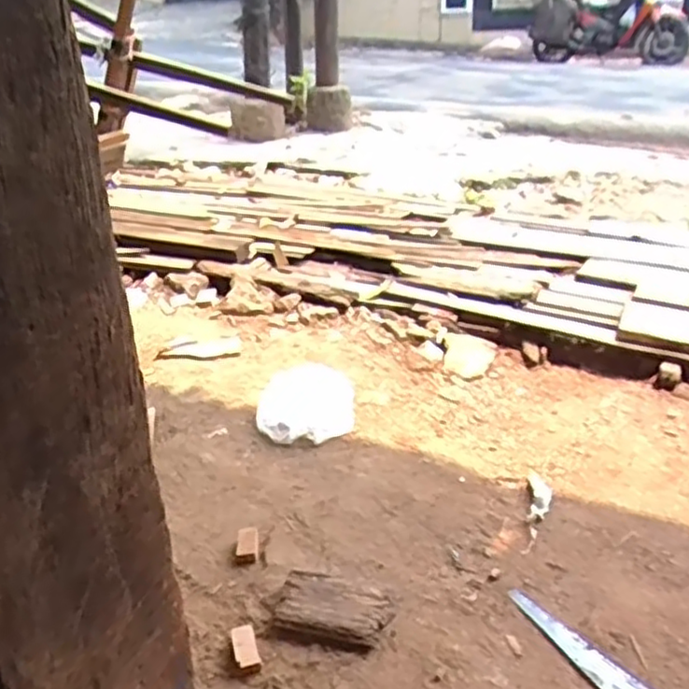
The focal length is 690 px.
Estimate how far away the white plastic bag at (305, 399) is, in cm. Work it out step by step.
Endpoints: (257, 404), (354, 404)
Actual span ~ 20.6 cm
Apparent span = 354 - 257 = 97 px
Distance = focal length * actual span / apparent span = 690 * 20.6 / 97 = 146.5 cm
